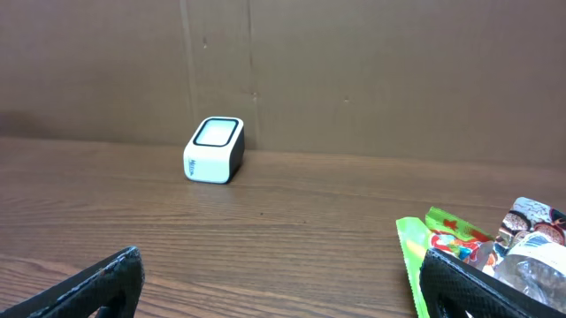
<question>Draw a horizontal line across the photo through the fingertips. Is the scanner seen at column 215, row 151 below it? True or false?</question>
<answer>False.</answer>
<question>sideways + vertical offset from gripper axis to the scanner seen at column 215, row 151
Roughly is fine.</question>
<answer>The alignment correction needed for the scanner seen at column 215, row 151 in the gripper's frame is 12 cm to the left and 13 cm down.</answer>
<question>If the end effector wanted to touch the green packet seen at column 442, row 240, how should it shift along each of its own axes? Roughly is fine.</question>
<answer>You'd move 17 cm to the right, 13 cm down and 17 cm forward.</answer>
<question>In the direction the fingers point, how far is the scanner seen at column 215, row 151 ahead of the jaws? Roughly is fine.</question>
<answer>39 cm ahead.</answer>
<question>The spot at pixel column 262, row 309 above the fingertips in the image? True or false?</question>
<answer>False.</answer>
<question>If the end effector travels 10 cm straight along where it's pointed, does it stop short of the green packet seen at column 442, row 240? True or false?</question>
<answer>True</answer>
